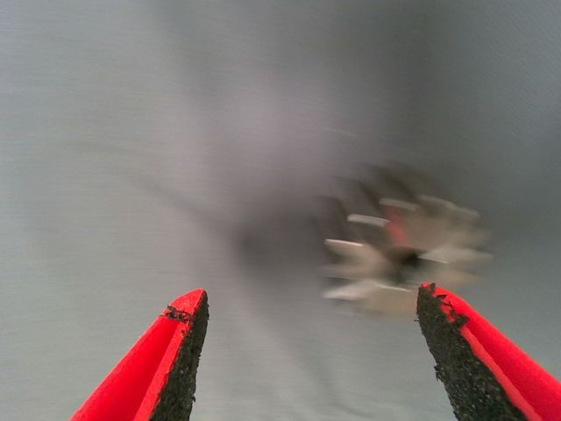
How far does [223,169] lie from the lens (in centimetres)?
11.3

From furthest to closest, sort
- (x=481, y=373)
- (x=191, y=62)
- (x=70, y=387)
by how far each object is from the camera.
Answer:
(x=70, y=387)
(x=191, y=62)
(x=481, y=373)

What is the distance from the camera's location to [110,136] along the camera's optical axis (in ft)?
0.341

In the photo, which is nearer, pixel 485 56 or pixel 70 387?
pixel 485 56

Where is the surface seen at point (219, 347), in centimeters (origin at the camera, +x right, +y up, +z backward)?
(-3.0, -6.5, -15.3)

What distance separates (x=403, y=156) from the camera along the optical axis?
116 mm

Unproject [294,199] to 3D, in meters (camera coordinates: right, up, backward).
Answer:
(0.003, 0.002, -0.120)

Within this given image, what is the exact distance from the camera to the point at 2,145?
101 millimetres

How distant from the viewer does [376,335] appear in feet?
0.530

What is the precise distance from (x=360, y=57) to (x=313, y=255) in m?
0.073

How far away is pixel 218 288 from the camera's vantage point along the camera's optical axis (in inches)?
5.41

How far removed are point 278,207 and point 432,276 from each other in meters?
0.069

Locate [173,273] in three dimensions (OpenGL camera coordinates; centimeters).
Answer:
(-4.4, -2.6, -13.1)

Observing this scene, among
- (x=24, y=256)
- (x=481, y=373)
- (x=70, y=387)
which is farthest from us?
(x=70, y=387)

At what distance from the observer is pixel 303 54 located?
0.100 meters

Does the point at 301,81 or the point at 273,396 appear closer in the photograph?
the point at 301,81

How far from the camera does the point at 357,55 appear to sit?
10.2 centimetres

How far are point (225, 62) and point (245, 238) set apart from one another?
61mm

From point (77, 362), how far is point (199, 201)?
97 millimetres

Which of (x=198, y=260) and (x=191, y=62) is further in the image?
(x=198, y=260)

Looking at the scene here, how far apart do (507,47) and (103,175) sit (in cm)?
13.8

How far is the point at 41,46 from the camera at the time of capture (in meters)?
0.091
